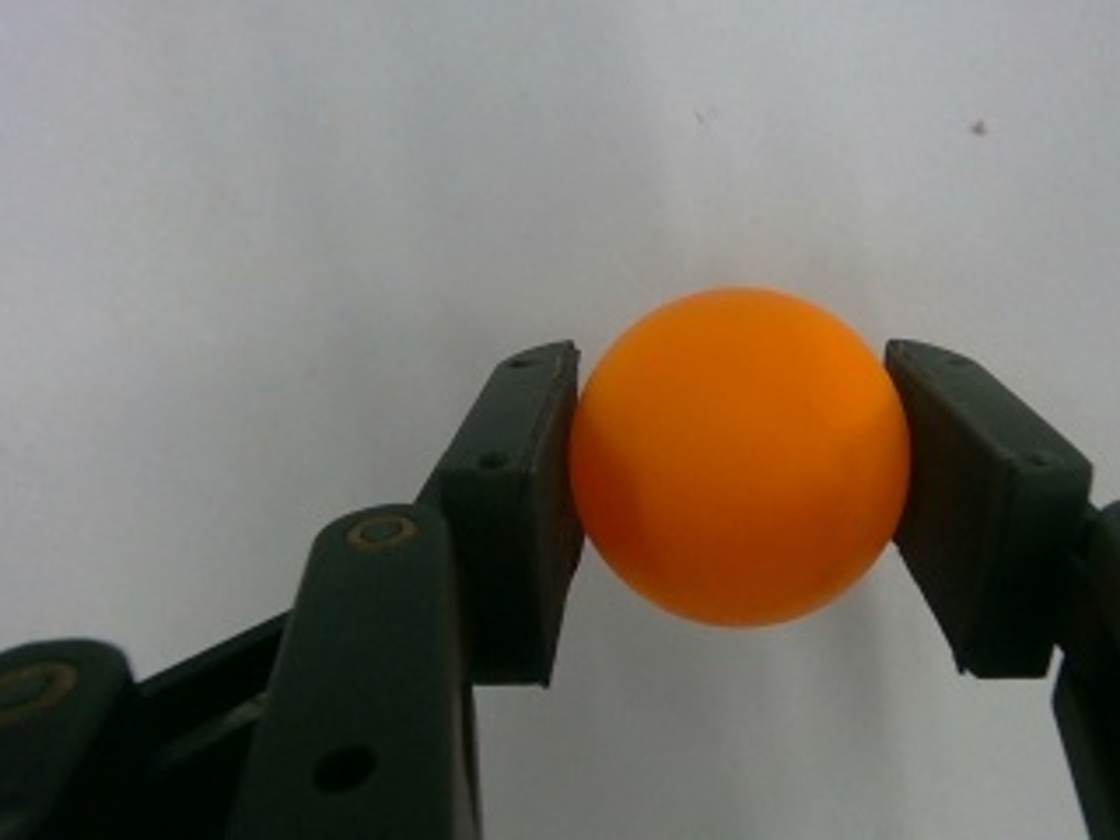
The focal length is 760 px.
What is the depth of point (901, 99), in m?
0.126
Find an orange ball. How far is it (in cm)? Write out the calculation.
Location: (736, 432)
Opposite edges: (572, 456), (908, 456)
Span in pixels = 908 - 572 = 336 px
True span ≈ 3.9 cm
Depth = focal length · true span / span in pixels = 760 · 3.9 / 336 = 8.8 cm
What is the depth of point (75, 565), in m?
0.142
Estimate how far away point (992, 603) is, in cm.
7.7
